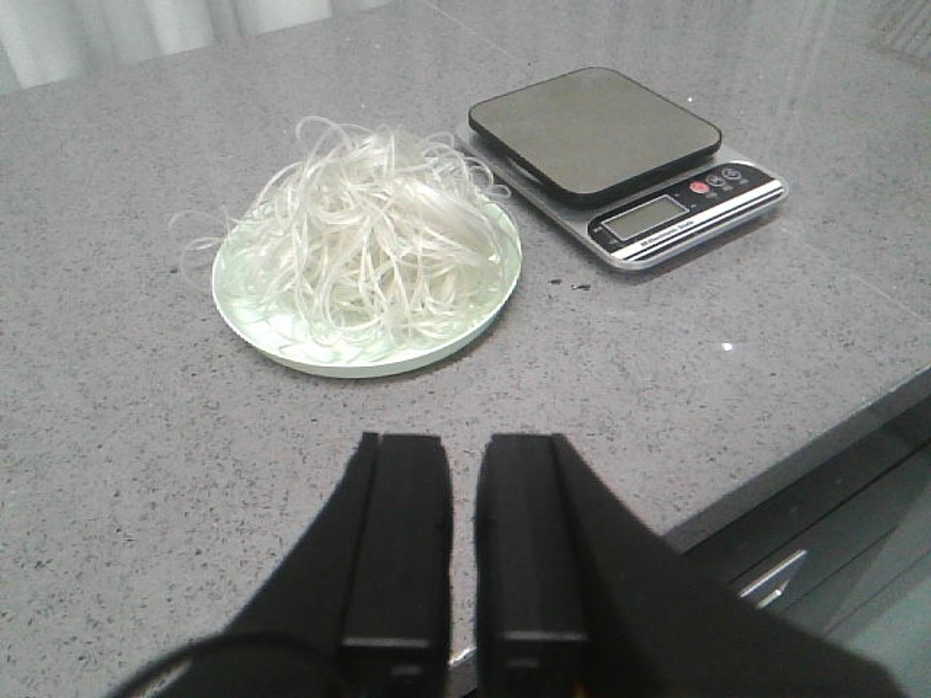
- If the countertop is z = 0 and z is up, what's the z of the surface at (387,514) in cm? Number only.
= 20.5
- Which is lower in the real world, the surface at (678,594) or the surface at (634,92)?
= surface at (634,92)
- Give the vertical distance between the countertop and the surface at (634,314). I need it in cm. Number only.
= 0.0
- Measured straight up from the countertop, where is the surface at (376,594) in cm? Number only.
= 21.2
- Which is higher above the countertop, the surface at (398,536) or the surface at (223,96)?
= surface at (398,536)
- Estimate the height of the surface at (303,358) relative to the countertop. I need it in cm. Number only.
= 1.7
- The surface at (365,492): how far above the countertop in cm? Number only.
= 20.3
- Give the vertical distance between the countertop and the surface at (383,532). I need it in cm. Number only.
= 20.7
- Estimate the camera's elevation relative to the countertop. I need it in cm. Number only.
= 28.6
